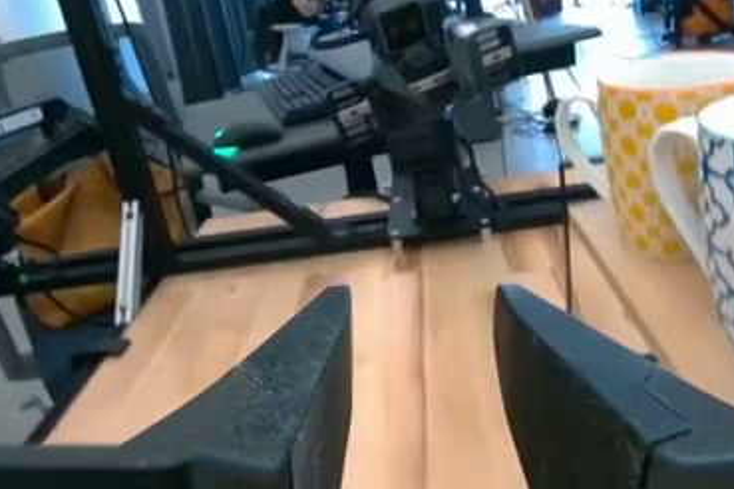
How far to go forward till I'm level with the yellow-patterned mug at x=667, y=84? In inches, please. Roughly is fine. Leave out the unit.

10

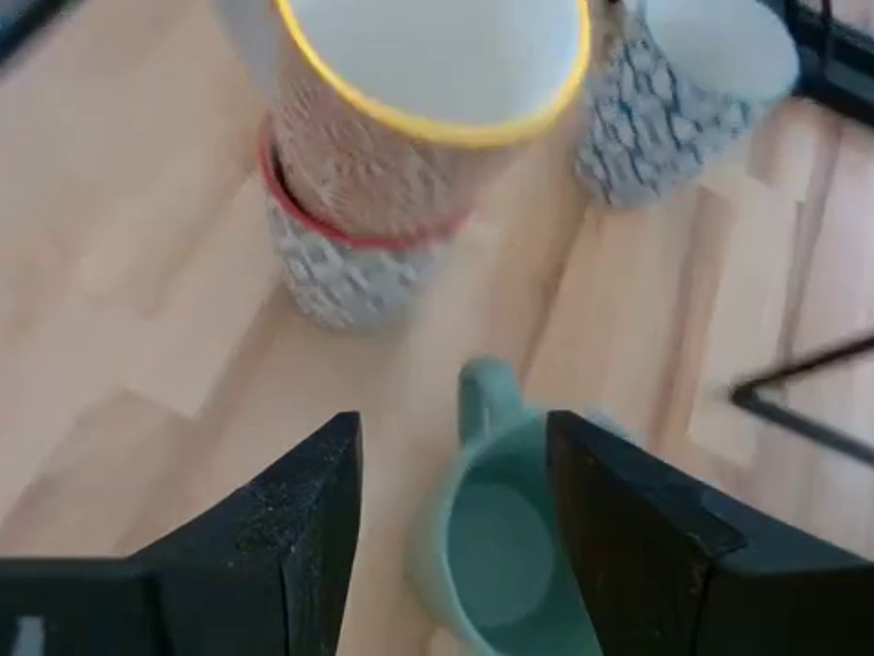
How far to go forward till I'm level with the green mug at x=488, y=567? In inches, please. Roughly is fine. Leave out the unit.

5

